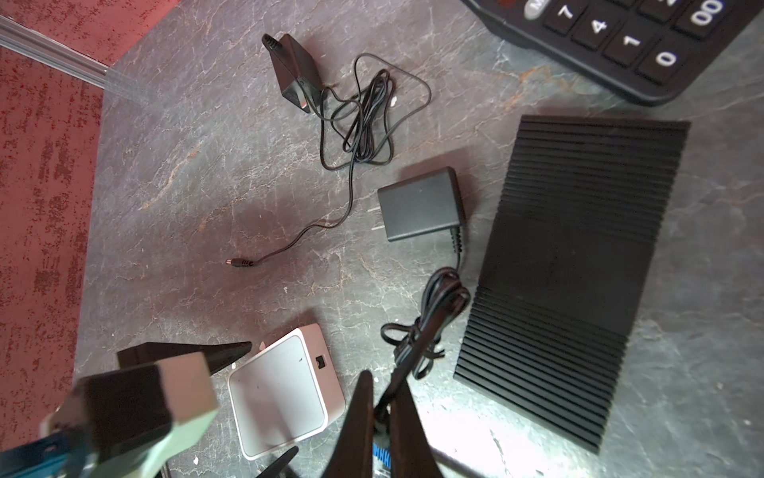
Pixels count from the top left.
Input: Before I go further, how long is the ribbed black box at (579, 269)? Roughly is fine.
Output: 138 mm
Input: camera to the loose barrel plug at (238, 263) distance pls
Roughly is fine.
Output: 280 mm
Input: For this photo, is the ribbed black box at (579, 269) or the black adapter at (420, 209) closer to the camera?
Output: The ribbed black box
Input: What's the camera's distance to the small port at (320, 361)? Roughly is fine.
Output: 213 mm
